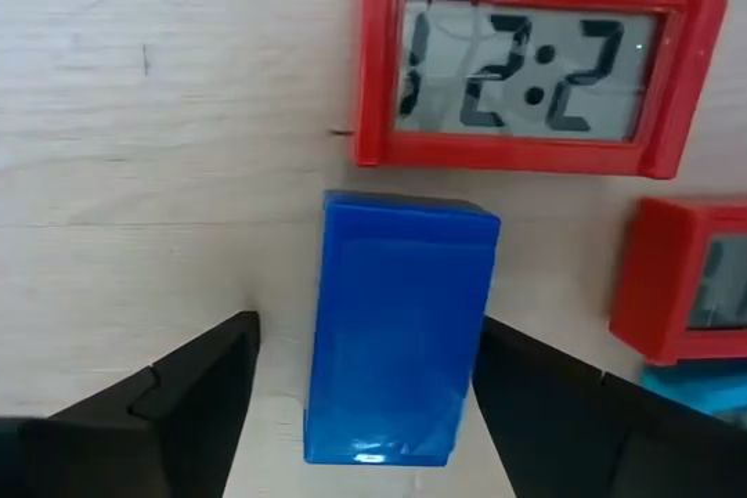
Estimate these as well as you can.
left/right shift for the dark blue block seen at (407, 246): 0.6 cm to the right.
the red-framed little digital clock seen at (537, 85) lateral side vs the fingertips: Right.
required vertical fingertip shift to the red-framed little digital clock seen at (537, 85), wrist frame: 5.7 cm up.
